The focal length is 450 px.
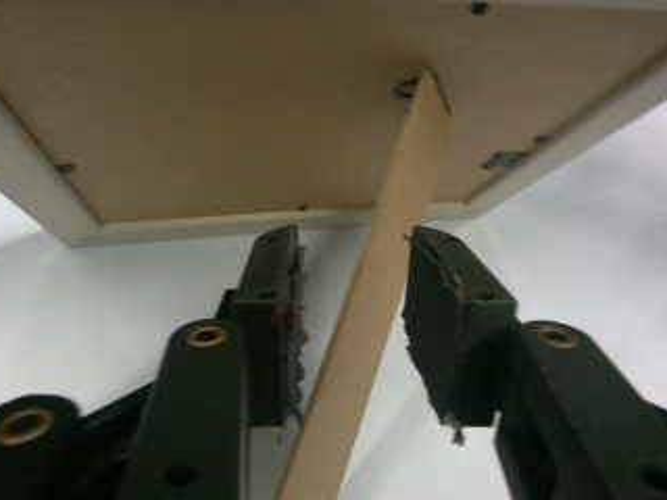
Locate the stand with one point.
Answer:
[372,313]

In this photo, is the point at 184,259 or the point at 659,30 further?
the point at 184,259

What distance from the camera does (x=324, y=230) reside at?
0.900 ft

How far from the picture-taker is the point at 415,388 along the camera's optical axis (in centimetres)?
22.4

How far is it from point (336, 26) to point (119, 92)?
2.66 inches

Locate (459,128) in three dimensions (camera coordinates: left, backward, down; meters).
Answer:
(-0.051, -0.187, -0.050)

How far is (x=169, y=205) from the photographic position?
0.724 ft

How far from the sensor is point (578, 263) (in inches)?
11.48

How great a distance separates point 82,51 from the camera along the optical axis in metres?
0.116

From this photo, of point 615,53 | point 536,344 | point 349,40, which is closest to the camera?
point 536,344

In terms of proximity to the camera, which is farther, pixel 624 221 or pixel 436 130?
pixel 624 221

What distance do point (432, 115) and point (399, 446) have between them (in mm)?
144

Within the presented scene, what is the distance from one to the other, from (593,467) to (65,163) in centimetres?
18.3

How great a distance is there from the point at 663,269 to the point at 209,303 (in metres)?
0.285

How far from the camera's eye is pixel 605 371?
6.2 centimetres

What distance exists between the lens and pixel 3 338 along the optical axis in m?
0.206

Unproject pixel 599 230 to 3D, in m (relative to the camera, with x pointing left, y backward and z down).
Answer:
(-0.179, -0.313, -0.013)

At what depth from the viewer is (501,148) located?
212mm
